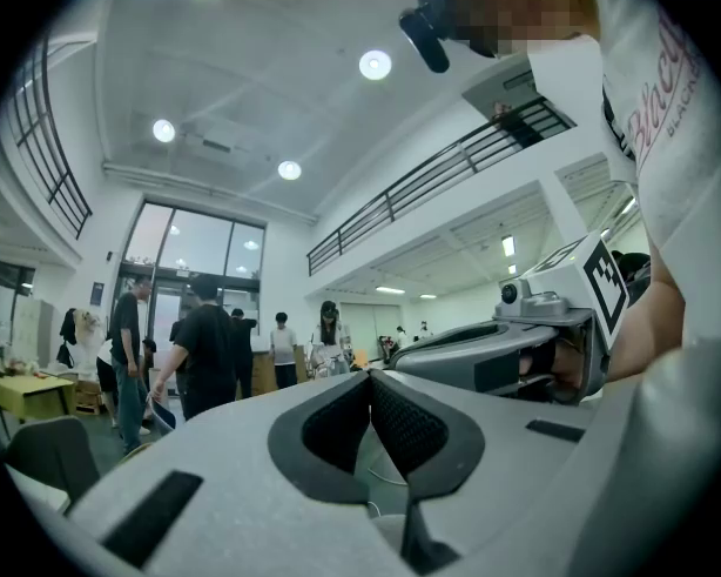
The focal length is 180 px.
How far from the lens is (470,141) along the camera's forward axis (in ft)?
6.807

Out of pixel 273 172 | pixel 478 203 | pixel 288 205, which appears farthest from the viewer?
pixel 288 205

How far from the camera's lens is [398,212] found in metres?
2.966

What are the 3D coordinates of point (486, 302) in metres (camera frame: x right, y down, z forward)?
(4.055, 0.480, 5.001)

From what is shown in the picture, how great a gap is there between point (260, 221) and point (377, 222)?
3.456m

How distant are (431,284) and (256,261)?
513.7cm

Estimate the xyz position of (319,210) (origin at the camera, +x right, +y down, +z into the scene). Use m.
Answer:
(-1.243, -2.363, 5.077)

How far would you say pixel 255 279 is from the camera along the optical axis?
424.2 centimetres

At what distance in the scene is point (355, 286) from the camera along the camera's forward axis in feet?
16.648

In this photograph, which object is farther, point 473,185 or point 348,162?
point 348,162

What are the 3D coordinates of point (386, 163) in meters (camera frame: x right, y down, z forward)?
(0.569, -2.720, 3.362)

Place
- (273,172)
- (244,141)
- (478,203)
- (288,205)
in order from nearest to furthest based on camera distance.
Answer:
(478,203), (244,141), (273,172), (288,205)

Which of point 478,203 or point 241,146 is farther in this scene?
point 241,146

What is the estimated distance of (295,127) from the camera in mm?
2753

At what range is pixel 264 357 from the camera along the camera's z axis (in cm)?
283.1

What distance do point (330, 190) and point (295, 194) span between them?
99.3 cm

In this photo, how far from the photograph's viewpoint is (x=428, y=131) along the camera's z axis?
2645 mm

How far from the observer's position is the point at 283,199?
14.766 ft

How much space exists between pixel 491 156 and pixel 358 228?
2695mm

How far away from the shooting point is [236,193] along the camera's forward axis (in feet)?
12.009

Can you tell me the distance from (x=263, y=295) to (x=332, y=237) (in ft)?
7.465

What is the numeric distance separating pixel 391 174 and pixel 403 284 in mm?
3036

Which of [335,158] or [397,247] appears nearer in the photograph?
[397,247]
